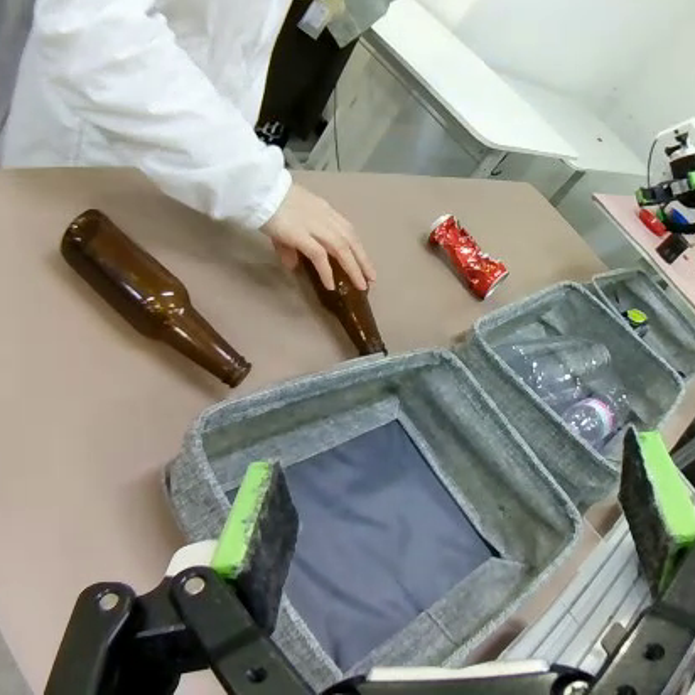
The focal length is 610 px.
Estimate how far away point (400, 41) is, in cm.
169.8
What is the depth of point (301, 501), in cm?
45.2
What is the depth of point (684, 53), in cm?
360.5
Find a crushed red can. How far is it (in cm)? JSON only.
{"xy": [481, 272], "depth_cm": 83.8}
